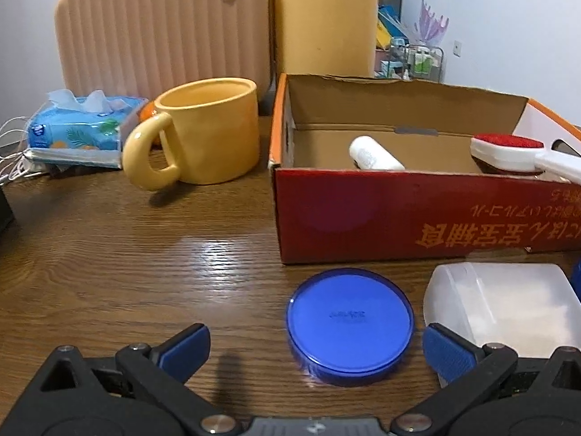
In the real world, how wide is the blue round lid (mm)?
66mm.
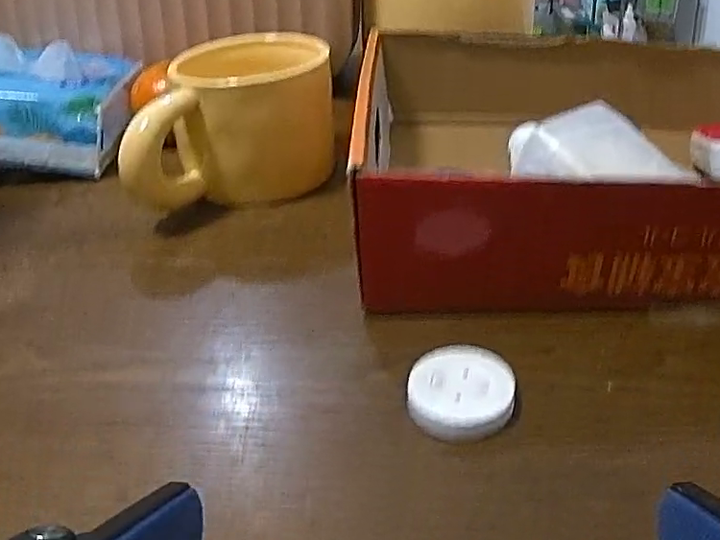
In the real world, how wide is the white round disc (mm)?
42mm.
